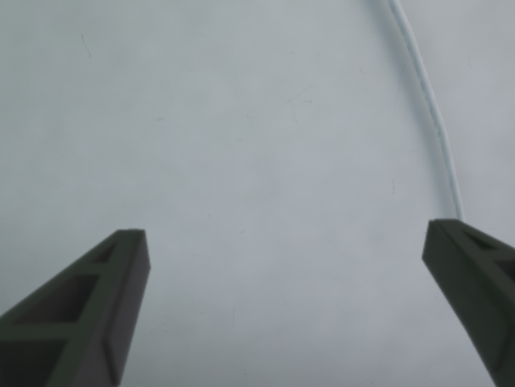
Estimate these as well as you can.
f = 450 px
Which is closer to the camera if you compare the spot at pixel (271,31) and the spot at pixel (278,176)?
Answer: spot at pixel (271,31)
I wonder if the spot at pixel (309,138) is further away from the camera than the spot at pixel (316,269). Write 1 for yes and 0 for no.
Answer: 0
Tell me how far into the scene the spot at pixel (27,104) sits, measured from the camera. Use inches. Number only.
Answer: 9.1
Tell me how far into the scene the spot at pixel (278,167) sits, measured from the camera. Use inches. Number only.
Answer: 10.9
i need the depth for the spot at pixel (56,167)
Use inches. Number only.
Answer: 10.0
